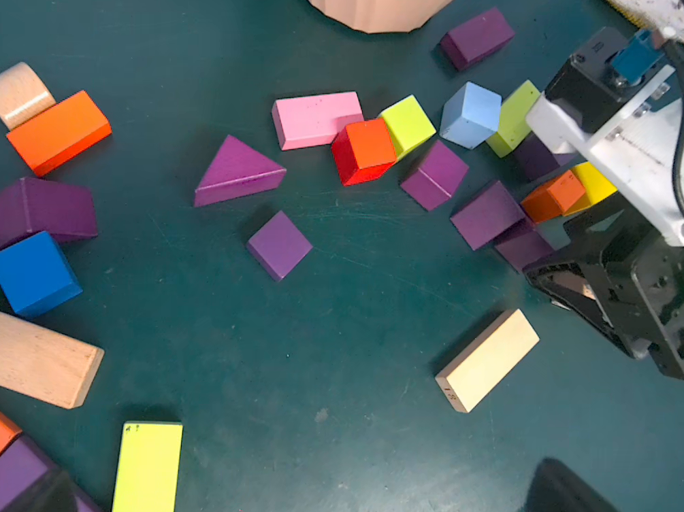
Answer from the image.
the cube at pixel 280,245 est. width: 3.0 centimetres
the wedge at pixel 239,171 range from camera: 26.9 centimetres
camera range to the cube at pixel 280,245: 27.8 centimetres
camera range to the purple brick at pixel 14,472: 21.7 centimetres
